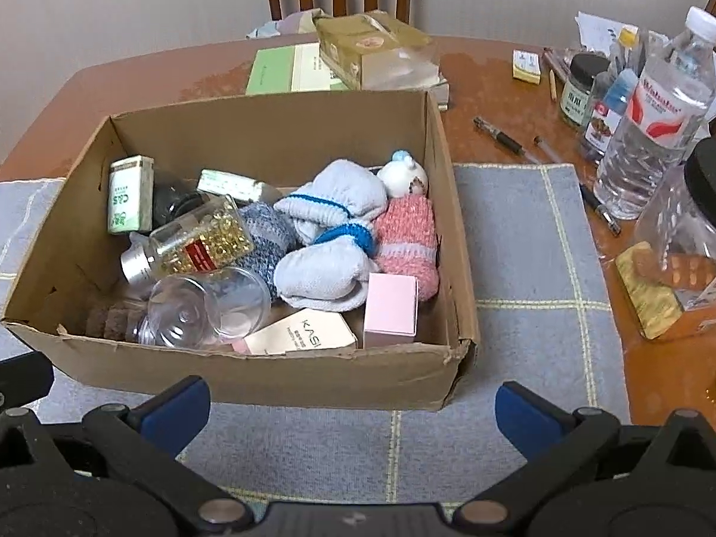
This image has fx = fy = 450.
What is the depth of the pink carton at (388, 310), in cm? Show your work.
Real span ≈ 2.9 cm
Edges: (365, 310), (416, 312)
Apparent span = √((416 − 365)² + (312 − 310)²) = 51 px
Distance from the camera = focal length × real span ÷ apparent span = 450 × 2.9 ÷ 51 = 25.6 cm
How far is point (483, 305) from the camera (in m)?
0.34
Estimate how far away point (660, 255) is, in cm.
29.6
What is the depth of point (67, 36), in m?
1.07
